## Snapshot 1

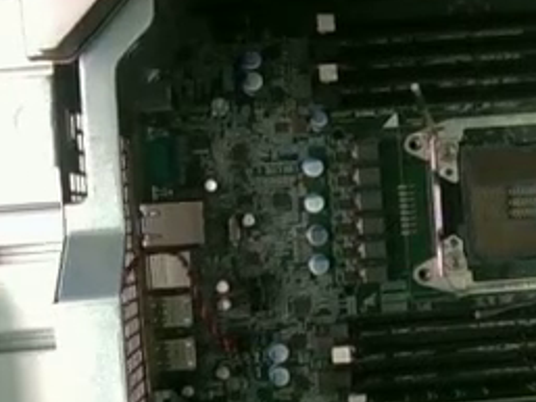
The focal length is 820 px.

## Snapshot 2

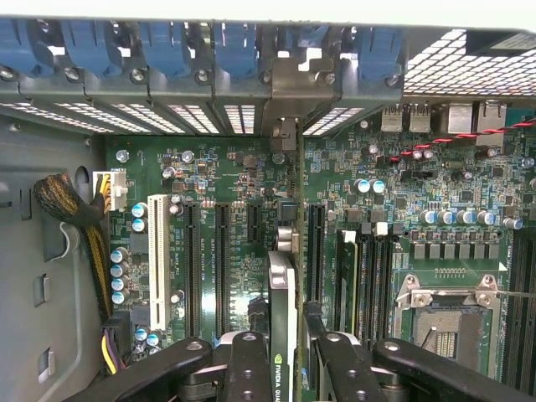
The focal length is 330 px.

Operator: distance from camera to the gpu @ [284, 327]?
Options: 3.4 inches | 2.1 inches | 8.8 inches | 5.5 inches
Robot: 5.5 inches
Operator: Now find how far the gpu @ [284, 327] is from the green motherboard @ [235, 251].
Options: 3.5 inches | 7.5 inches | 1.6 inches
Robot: 3.5 inches
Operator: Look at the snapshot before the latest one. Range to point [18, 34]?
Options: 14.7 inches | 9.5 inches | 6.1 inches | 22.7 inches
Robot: 14.7 inches
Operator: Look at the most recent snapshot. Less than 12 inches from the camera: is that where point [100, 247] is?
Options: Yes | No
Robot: Yes
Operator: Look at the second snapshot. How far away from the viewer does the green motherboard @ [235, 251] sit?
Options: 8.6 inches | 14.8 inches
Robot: 8.6 inches
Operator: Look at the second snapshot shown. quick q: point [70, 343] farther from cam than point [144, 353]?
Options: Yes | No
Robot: No
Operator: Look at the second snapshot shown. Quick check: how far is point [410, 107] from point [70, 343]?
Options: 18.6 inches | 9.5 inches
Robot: 9.5 inches
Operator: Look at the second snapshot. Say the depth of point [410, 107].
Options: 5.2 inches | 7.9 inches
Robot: 7.9 inches
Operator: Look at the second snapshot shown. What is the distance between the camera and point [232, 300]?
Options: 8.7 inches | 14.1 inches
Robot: 8.7 inches
